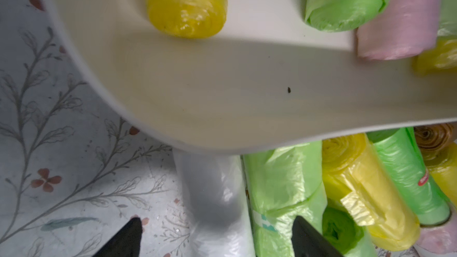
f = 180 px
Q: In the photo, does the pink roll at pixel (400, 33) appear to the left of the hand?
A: no
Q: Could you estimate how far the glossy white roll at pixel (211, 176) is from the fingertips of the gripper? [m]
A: 0.026 m
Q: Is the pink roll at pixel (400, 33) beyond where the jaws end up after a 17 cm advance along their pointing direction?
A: no
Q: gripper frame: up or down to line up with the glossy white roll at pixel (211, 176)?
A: up
